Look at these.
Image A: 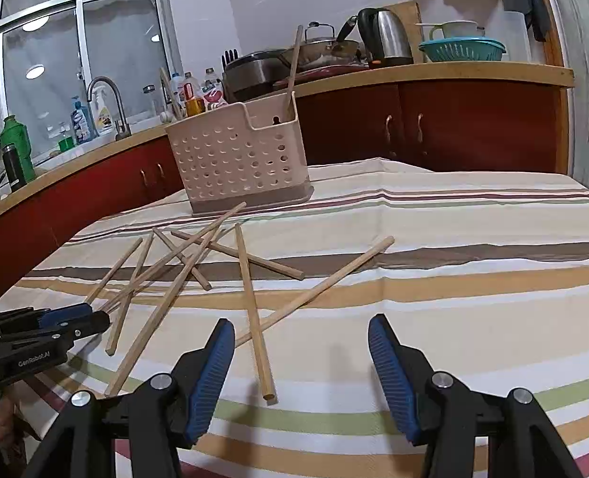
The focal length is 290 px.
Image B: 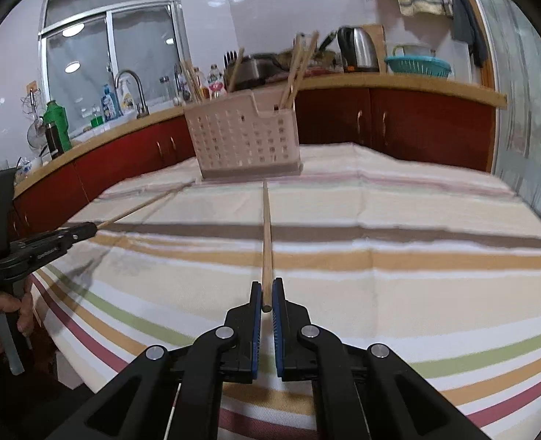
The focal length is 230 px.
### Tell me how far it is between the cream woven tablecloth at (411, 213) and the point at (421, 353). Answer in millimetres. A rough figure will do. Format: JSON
{"answer_mm": 162}

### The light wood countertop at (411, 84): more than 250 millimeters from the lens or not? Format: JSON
{"answer": true}

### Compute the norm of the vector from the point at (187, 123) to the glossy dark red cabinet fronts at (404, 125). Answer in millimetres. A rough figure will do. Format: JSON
{"answer_mm": 557}

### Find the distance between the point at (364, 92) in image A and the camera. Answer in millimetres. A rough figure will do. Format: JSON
{"answer_mm": 653}

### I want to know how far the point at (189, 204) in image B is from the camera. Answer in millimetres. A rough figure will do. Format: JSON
{"answer_mm": 324}

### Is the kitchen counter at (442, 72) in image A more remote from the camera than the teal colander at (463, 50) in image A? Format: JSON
{"answer": false}

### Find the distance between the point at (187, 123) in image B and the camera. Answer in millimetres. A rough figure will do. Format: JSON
{"answer_mm": 348}

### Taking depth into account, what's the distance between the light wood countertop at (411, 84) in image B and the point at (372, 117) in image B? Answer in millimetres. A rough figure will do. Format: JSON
{"answer_mm": 173}

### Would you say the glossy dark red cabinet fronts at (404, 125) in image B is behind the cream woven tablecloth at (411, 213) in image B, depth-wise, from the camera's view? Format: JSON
{"answer": true}

